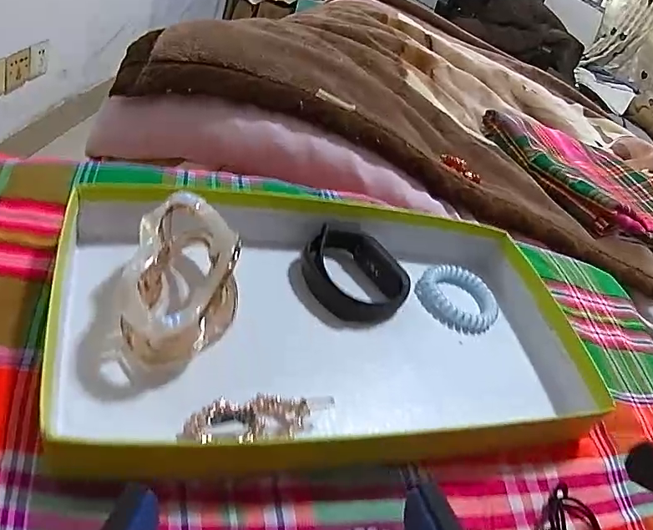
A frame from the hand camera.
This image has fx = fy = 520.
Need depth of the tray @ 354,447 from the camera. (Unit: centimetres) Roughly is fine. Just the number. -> 19
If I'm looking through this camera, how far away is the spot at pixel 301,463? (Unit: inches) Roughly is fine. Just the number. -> 7
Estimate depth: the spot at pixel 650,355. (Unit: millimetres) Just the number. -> 372
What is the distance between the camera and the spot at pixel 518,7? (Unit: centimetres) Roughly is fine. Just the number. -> 203
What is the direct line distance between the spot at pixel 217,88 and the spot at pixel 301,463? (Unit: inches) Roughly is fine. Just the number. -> 15
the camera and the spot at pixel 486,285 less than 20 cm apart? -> No
